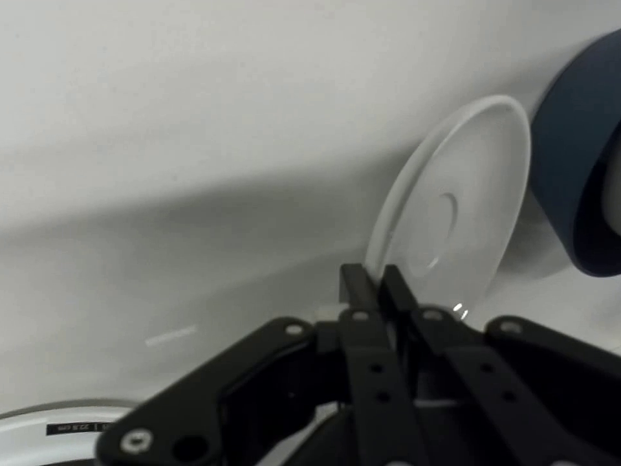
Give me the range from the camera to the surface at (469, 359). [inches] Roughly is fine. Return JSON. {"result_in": 4}
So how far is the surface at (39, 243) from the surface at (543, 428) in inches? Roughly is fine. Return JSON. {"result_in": 8}
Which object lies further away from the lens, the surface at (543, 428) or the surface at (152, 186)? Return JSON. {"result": "surface at (152, 186)"}
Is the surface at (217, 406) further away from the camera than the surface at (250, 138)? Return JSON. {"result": false}
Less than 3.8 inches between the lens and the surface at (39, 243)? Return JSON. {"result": false}
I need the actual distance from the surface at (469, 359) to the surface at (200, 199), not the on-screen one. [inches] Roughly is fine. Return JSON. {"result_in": 7}
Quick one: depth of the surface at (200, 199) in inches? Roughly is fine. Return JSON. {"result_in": 9}
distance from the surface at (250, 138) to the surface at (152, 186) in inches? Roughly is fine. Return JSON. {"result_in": 2}
